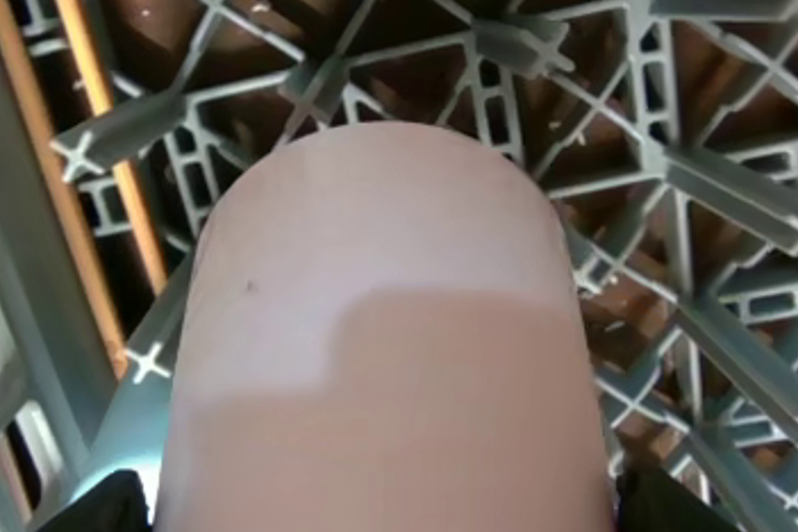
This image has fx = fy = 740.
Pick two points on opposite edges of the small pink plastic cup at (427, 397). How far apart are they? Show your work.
Actual span: about 5.3 cm
Opposite edges: (173, 397), (594, 397)
Apparent span = 594 - 173 = 421 px
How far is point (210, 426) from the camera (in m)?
0.09
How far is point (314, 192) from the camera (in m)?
0.10
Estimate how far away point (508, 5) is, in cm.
22.3
